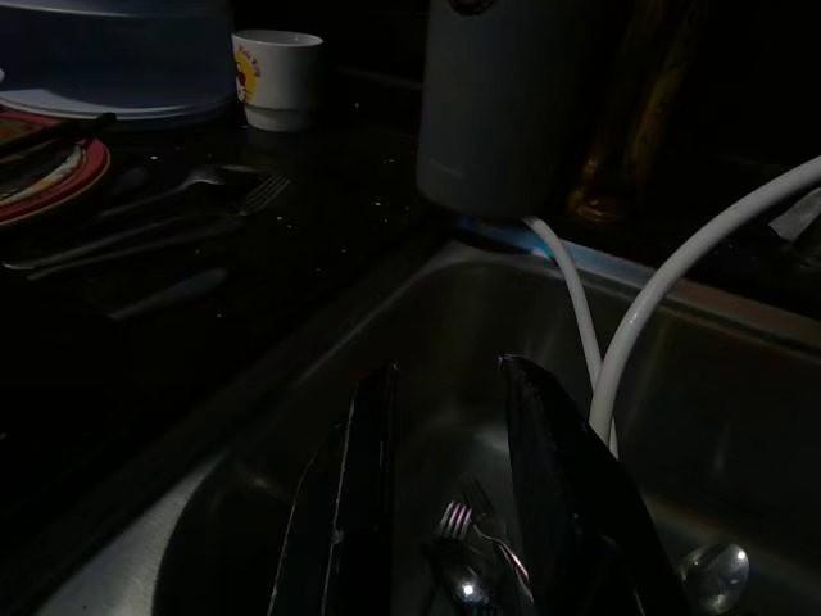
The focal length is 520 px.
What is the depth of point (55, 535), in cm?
17.7
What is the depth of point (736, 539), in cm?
41.9
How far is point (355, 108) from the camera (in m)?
0.56
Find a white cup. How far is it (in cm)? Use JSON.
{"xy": [277, 63], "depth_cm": 47.8}
